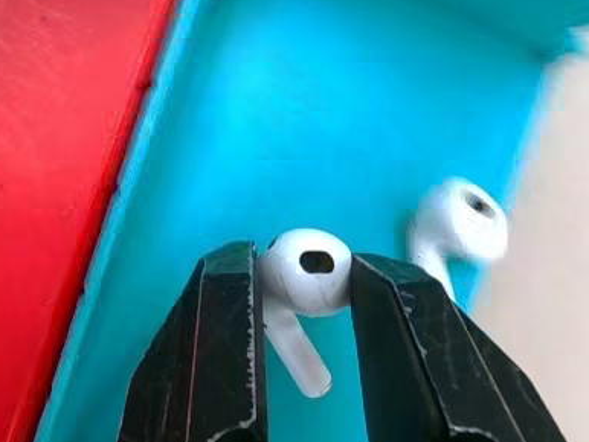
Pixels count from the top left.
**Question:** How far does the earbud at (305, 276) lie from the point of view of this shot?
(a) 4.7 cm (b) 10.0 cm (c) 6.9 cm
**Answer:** (b) 10.0 cm

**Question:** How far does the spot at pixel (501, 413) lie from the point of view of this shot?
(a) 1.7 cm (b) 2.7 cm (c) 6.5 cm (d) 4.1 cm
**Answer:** (c) 6.5 cm

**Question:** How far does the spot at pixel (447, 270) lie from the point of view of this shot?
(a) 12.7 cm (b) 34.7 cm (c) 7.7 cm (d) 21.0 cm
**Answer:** (a) 12.7 cm

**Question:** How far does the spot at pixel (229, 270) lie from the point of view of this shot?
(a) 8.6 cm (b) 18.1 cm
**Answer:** (a) 8.6 cm

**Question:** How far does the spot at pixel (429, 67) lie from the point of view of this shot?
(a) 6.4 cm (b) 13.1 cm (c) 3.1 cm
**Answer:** (b) 13.1 cm

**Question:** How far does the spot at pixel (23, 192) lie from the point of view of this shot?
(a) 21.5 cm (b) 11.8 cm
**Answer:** (b) 11.8 cm

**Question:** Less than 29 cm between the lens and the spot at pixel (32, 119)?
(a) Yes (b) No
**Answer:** (a) Yes

